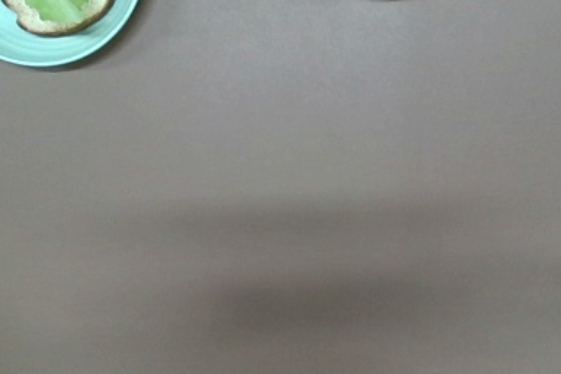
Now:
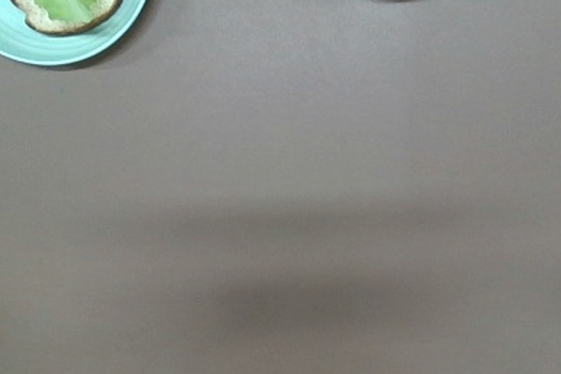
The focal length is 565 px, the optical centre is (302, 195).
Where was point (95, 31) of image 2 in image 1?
[87, 31]
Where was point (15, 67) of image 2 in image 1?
[7, 69]
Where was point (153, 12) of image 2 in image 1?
[145, 12]
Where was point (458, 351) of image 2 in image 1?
[456, 352]
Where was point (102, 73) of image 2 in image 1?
[95, 74]
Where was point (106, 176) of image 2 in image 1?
[100, 178]
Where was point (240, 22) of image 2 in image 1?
[234, 21]
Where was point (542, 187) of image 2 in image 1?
[540, 186]
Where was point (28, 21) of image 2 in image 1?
[19, 21]
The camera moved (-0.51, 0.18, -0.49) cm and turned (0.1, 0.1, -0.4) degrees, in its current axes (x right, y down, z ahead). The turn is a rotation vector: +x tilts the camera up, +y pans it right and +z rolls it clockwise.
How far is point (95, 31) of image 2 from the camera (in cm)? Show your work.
Match in image 1: (87, 31)
Lens distortion: small
Corrected for the turn = (87, 31) rotated by (-0.1, -0.1, 0.4) degrees = (87, 30)
Shift in x = 87 - 95 = -8 px, too small to triangulate
Depth ≈ 50.4 cm
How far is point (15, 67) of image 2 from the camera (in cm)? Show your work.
Match in image 1: (7, 69)
Lens distortion: small
Corrected for the turn = (7, 69) rotated by (-0.1, -0.1, 0.4) degrees = (7, 68)
Shift in x = 7 - 15 = -8 px, too small to triangulate
Depth ≈ 52.2 cm
